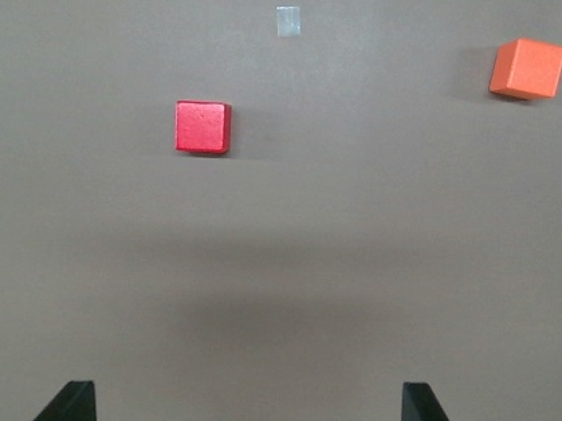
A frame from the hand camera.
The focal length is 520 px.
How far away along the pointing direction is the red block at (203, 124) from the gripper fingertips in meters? 0.357
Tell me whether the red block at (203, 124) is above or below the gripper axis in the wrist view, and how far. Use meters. 0.104 up
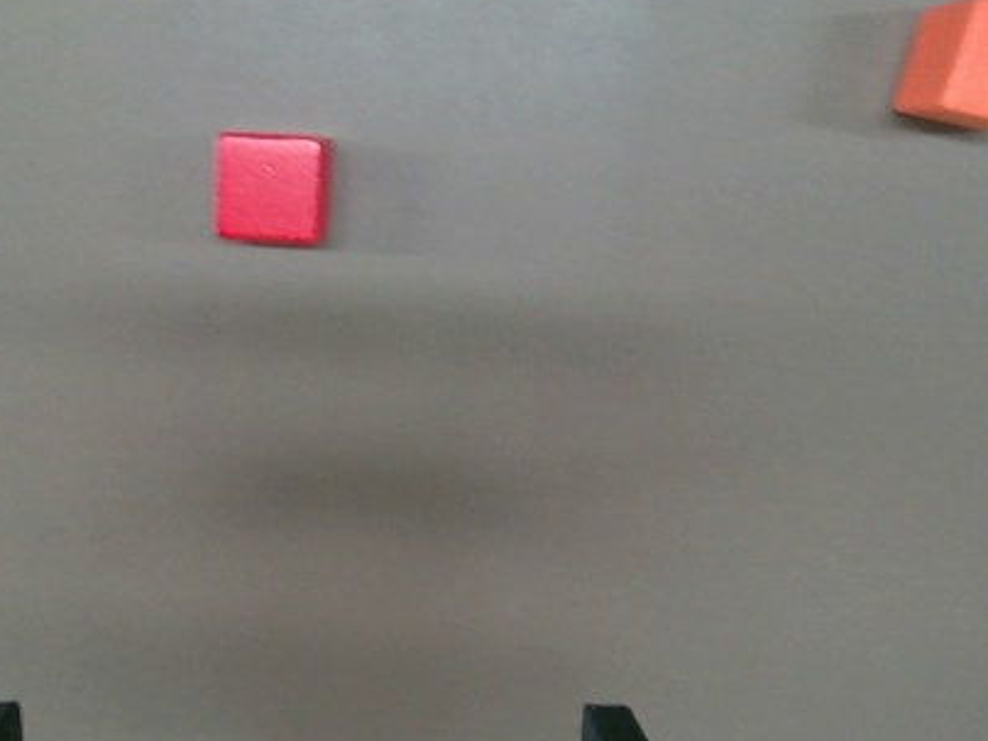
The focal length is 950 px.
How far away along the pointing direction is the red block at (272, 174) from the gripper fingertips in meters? 0.286
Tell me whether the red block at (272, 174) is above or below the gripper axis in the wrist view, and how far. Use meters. 0.127 up
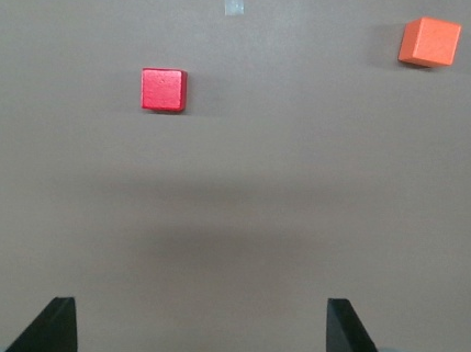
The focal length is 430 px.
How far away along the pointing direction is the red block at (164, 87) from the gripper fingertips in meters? 0.357
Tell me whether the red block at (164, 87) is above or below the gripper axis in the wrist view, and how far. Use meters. 0.104 up
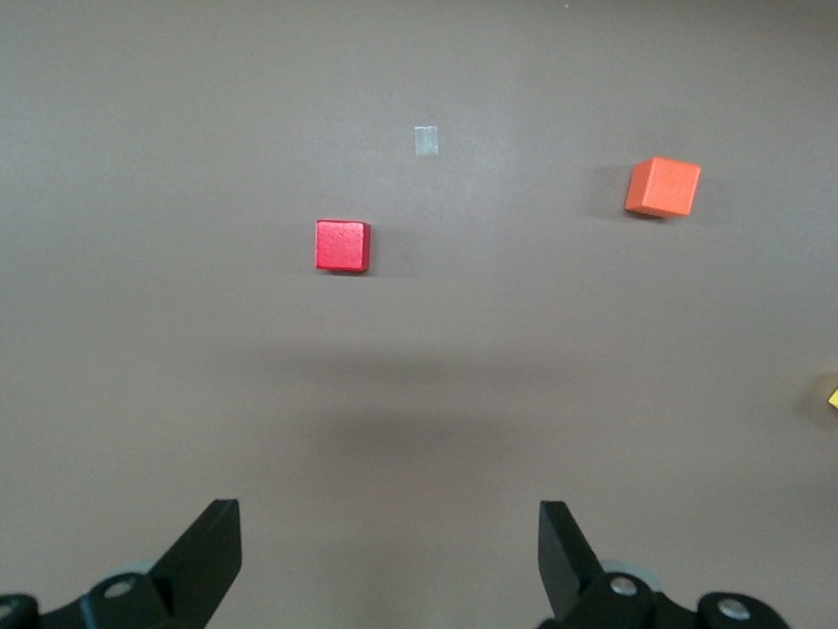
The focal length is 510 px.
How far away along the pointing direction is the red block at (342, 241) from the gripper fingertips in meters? 0.352
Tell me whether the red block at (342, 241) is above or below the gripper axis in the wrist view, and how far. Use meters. 0.110 up
